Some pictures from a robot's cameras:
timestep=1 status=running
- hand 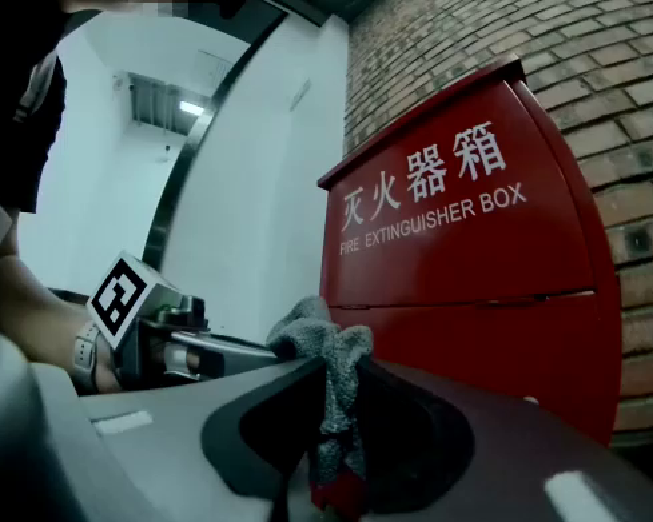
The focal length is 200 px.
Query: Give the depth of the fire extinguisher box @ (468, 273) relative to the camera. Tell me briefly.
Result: The fire extinguisher box @ (468, 273) sits about 14.5cm away.
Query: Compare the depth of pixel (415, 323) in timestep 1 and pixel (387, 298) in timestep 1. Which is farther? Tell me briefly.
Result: It's pixel (387, 298) in timestep 1.
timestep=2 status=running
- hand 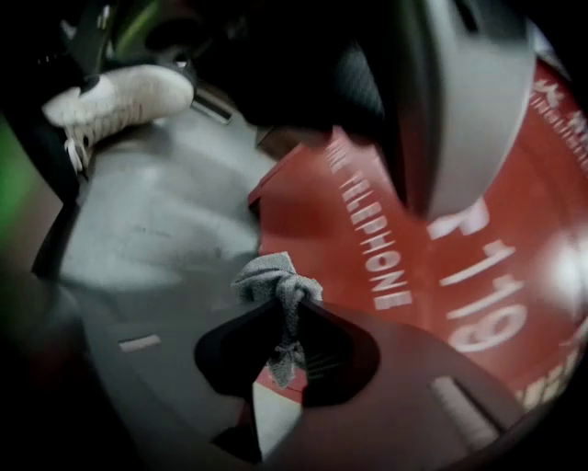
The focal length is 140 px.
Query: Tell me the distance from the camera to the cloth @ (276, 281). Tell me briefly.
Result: It's roughly 11.5cm from the lens.
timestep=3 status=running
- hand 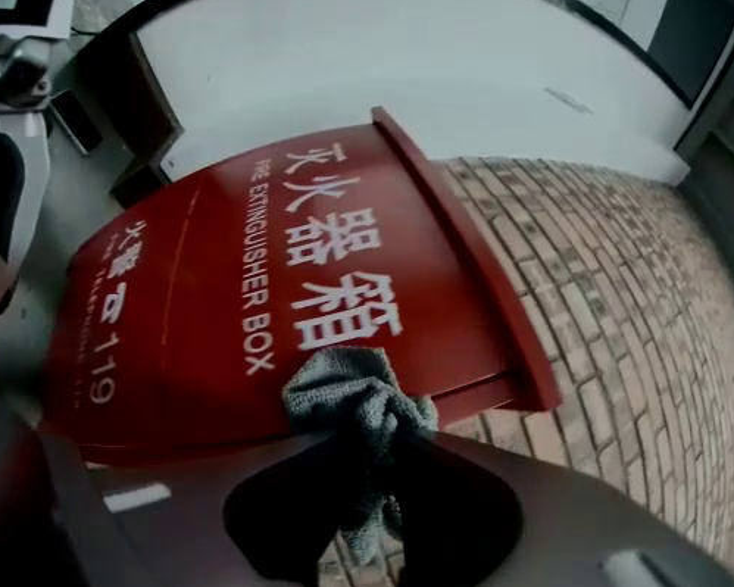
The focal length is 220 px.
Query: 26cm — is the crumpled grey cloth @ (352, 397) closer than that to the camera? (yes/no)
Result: Yes.
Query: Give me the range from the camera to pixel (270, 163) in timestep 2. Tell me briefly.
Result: 40.0cm, roughly.
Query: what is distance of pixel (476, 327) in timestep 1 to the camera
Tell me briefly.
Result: Looks like 13.0cm.
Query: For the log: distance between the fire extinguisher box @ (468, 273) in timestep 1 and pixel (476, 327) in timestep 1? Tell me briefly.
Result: ~4.5cm
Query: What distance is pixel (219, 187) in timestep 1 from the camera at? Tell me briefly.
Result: I'd estimate 64.1cm.
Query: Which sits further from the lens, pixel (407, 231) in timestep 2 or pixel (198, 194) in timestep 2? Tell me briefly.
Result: It would be pixel (198, 194) in timestep 2.
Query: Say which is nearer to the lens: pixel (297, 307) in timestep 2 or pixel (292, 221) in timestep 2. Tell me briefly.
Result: Looks like pixel (297, 307) in timestep 2.
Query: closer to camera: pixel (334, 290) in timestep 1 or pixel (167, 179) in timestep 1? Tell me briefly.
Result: Pixel (334, 290) in timestep 1, I think.
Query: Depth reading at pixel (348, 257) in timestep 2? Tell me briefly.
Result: Looks like 11.5cm.
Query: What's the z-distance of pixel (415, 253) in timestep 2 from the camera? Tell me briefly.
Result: 8.0cm.
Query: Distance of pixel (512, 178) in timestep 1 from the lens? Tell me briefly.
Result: The camera is 12.1cm from pixel (512, 178) in timestep 1.
